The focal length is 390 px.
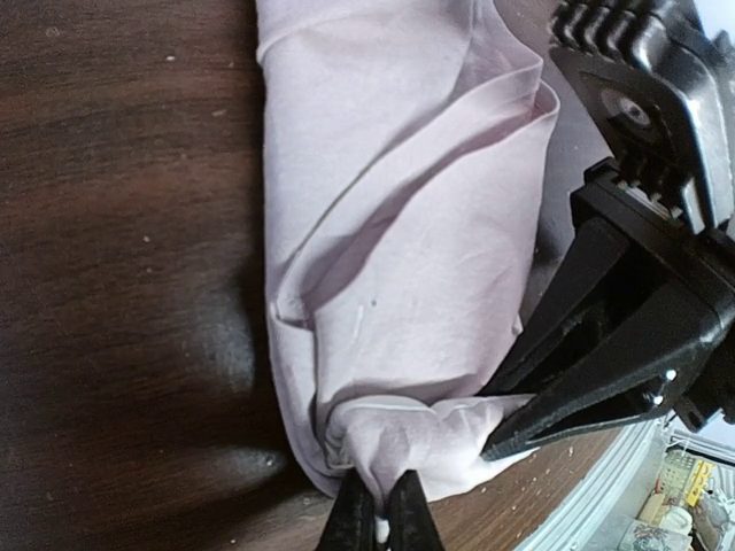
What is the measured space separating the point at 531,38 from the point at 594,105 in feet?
0.34

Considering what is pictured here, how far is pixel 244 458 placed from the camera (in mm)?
86

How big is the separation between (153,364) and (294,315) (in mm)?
34

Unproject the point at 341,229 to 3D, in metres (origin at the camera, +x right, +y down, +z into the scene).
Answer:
(-0.009, -0.014, 0.090)

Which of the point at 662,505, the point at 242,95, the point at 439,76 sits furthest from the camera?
the point at 662,505

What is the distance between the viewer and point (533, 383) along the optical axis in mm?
113

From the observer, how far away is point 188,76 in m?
0.07

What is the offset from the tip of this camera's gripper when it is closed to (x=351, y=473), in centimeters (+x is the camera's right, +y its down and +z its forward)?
(-0.7, -0.7, -0.8)

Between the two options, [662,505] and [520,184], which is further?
[662,505]

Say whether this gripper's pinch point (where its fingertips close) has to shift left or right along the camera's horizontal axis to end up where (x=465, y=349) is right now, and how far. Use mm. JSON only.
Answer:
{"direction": "right", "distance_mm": 27}

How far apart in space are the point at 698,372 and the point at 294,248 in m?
0.13

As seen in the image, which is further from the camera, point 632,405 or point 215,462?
point 632,405

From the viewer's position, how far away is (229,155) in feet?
0.25

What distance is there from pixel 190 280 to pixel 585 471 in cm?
30.9

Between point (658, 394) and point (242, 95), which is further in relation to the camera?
point (658, 394)

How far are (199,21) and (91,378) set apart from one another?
0.262 feet

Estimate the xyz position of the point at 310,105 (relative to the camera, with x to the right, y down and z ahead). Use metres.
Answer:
(-0.015, -0.041, 0.080)

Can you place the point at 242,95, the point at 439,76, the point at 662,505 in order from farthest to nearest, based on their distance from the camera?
the point at 662,505 > the point at 439,76 > the point at 242,95

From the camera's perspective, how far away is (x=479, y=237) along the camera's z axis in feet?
0.39

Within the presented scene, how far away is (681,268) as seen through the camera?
0.09 meters

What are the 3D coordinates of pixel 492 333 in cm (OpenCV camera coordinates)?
(3.8, 1.6, 12.5)

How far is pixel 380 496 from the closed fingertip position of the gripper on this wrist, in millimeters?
15

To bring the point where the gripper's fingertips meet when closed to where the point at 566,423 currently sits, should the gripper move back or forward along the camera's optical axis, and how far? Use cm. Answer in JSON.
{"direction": "forward", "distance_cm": 2.2}

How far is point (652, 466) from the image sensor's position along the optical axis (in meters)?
0.54

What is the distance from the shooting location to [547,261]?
6.21 inches

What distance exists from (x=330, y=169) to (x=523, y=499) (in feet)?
0.67

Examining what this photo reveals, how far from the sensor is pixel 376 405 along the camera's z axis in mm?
94
